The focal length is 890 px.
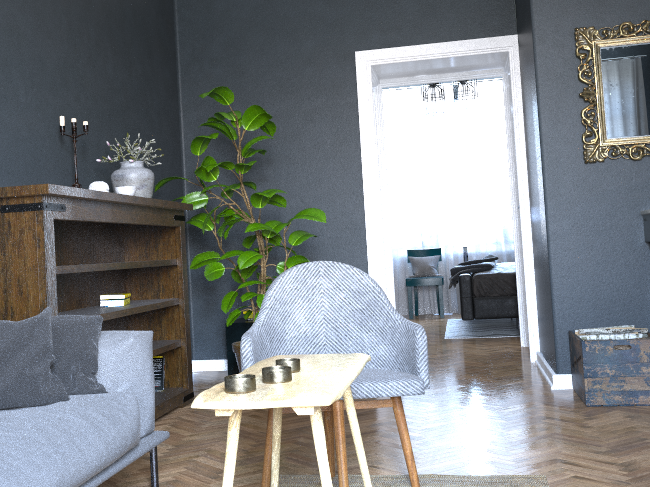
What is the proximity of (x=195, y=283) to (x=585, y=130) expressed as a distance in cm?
303

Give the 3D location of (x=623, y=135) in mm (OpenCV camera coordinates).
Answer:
(1660, -606, 5081)

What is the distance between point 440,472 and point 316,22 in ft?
13.2

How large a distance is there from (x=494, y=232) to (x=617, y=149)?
18.8 feet

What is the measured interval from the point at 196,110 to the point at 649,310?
3.46m

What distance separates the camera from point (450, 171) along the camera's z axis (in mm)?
10845

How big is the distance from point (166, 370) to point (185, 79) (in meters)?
2.46

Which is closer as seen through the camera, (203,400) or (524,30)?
(203,400)

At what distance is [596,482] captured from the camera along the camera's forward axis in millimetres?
3176

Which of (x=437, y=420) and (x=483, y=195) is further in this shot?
(x=483, y=195)

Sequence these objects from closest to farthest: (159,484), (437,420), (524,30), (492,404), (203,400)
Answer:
(203,400) → (159,484) → (437,420) → (492,404) → (524,30)

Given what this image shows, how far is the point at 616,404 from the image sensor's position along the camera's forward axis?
4.54 m

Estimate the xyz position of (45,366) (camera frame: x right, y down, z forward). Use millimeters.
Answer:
(-875, 386, 2734)

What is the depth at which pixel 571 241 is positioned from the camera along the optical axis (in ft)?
16.9

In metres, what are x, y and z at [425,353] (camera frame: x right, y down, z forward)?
(0.34, 0.38, 3.10)

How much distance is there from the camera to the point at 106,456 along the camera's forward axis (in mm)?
2589

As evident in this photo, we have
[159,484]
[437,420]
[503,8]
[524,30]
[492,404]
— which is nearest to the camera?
[159,484]

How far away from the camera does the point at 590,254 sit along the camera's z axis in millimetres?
5129

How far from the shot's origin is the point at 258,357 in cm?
313

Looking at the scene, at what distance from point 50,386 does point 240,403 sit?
3.66ft

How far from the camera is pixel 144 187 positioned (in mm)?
4819

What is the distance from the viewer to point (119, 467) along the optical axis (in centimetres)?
275
